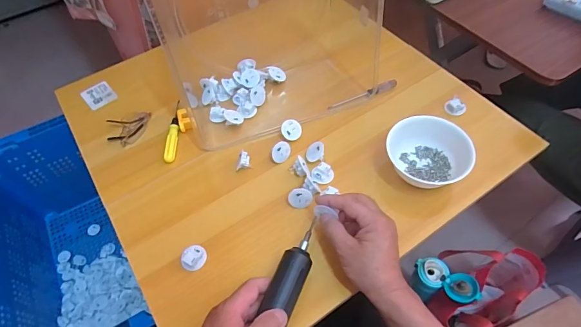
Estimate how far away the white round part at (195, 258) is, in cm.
47.9
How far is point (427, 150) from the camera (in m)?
0.507
